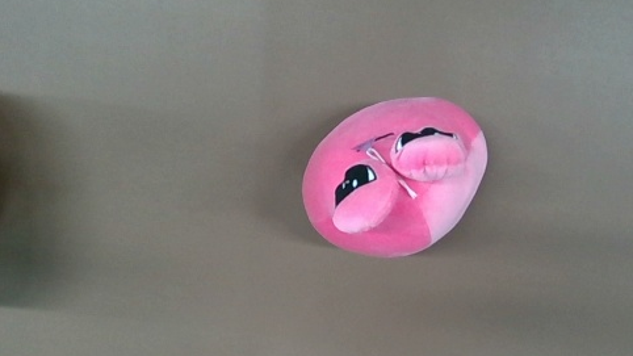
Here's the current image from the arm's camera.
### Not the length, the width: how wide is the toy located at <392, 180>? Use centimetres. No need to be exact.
18

